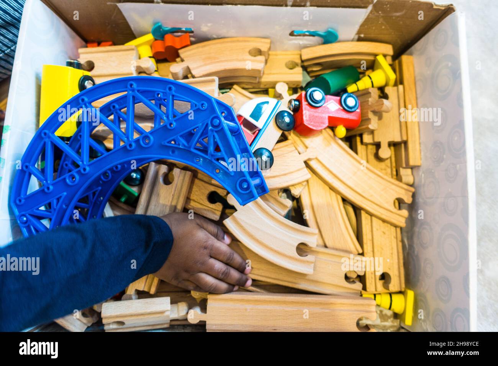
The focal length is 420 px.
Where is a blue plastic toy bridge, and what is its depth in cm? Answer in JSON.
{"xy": [132, 147], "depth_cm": 33.7}
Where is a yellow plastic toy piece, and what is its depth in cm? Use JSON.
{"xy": [59, 94], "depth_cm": 39.0}
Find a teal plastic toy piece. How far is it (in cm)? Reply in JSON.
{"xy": [324, 35], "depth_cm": 43.1}
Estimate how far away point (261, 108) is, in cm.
39.3
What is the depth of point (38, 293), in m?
0.272
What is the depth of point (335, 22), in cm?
42.2
